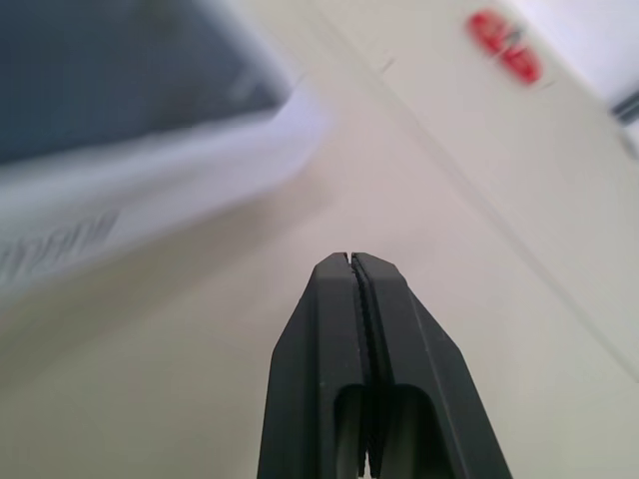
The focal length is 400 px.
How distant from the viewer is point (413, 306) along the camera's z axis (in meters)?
0.071

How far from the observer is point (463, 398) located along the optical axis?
0.060m

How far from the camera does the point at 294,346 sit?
0.066m

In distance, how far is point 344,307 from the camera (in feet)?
0.230

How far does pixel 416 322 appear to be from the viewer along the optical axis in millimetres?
67

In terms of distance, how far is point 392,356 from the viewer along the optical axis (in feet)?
0.200

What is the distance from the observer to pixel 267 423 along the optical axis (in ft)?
0.191

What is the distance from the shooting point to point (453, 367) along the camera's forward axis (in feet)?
0.209
